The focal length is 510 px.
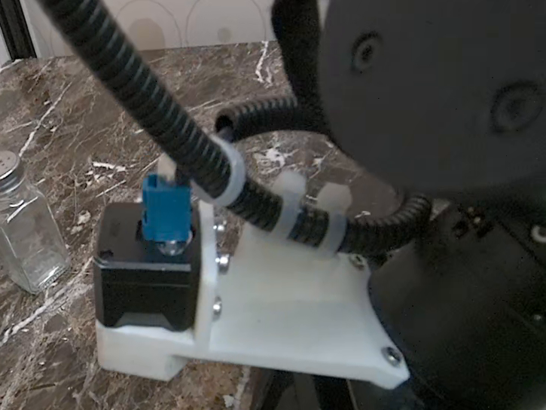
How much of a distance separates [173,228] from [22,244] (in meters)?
0.22

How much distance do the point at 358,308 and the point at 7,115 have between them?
1.729 feet

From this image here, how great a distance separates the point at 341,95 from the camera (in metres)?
0.10

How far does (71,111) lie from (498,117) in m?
0.53

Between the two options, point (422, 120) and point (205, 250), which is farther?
point (205, 250)

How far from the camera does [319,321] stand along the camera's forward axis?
0.17m

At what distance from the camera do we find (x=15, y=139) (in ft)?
1.68

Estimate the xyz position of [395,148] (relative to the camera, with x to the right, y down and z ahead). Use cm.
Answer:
(1.8, -0.8, 9.7)

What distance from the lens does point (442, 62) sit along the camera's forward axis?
9.4 centimetres

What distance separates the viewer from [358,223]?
0.16 metres

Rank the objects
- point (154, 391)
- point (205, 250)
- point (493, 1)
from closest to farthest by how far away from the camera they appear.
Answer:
point (493, 1) → point (205, 250) → point (154, 391)

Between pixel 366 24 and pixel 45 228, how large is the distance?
0.916ft

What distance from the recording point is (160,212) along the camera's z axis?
5.50 inches

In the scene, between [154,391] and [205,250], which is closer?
[205,250]

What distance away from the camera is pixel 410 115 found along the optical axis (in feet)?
0.32

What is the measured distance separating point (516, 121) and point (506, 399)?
0.10 meters

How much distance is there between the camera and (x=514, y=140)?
0.282 ft

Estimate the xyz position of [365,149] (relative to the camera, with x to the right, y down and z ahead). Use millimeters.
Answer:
(14, -8, 100)

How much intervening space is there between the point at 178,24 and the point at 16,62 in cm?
23.3

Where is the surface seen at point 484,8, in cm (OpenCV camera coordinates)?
(2.7, -2.5, 9.2)

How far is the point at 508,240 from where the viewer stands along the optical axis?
0.15 meters

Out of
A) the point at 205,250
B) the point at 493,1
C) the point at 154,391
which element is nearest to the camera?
the point at 493,1
